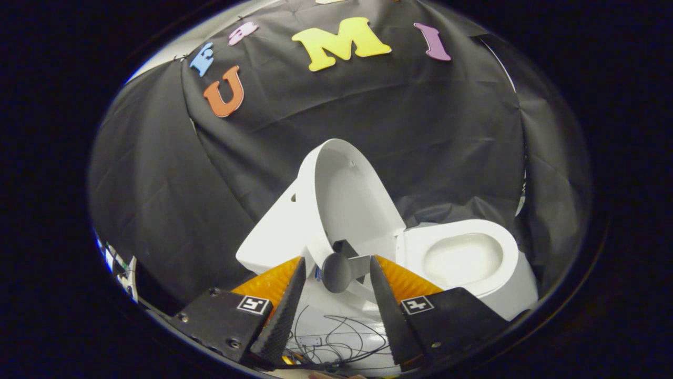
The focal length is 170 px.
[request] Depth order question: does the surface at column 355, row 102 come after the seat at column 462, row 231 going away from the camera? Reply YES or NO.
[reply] YES
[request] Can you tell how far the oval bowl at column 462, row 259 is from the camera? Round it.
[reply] 39 cm or so.
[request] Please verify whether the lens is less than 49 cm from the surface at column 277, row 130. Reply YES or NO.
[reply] NO
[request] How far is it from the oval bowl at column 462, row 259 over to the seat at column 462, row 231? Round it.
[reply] Estimated: 11 cm.
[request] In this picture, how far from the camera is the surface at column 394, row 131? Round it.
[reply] Estimated at 74 cm.
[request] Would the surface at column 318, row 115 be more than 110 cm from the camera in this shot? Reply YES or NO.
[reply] NO
